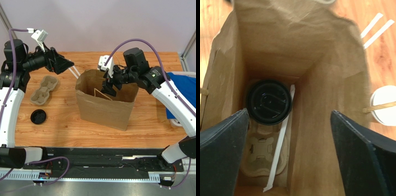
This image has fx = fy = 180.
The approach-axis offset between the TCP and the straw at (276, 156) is 2.8 in.
